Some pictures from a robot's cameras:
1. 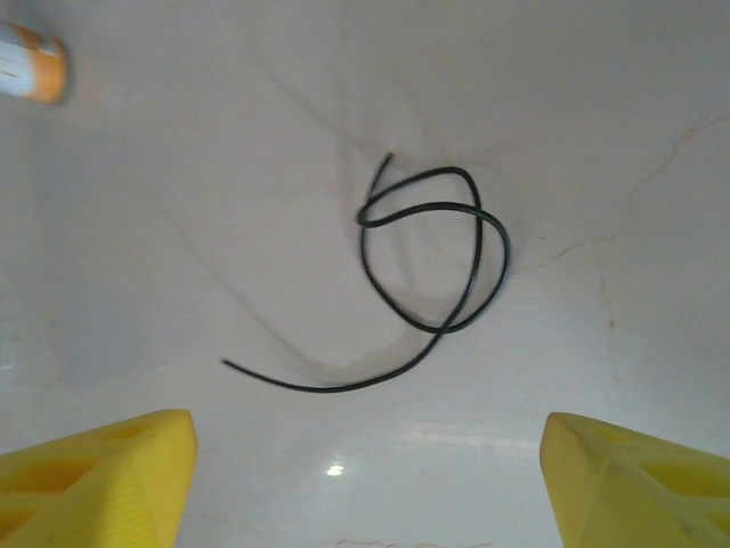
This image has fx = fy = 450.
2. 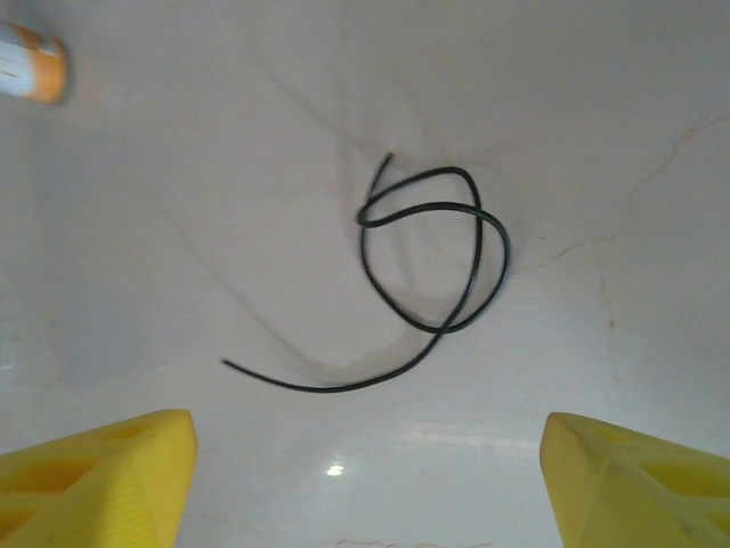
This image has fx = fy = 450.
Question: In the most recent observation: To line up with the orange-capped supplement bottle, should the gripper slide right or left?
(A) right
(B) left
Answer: (B) left

